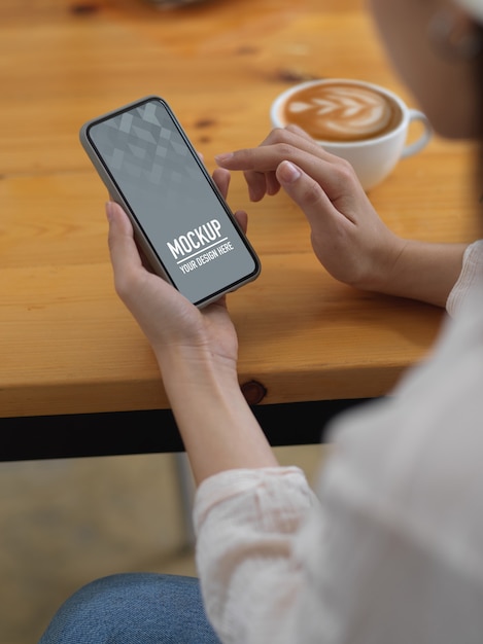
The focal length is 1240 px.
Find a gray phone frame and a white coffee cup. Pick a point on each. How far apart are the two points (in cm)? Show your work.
Gray phone frame: at (131, 214), depth ≈ 80.5 cm
White coffee cup: at (354, 123), depth ≈ 93.1 cm
Offset across the image ≈ 17.6 cm
Depth offset = 93.1 − 80.5 = 12.6 cm
Straight-line distance = √(offset across the image² + depth offset²) = √(17.6² + 12.6²) = 21.6 cm
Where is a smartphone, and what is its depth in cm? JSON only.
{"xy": [169, 201], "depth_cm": 81.7}
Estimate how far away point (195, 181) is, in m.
0.828
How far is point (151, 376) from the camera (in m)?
0.794
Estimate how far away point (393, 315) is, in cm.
84.2
